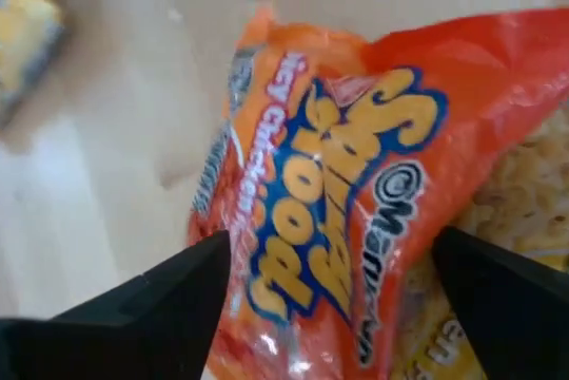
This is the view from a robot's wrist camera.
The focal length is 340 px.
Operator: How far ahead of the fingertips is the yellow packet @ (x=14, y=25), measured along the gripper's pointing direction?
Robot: 10.2 cm
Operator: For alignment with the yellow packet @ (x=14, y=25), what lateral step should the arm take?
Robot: left 16.4 cm
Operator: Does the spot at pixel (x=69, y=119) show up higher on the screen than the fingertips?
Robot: yes
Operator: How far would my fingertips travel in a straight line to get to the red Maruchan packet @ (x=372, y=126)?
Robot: 4.3 cm
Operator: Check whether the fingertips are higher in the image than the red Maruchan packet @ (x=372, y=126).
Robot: no
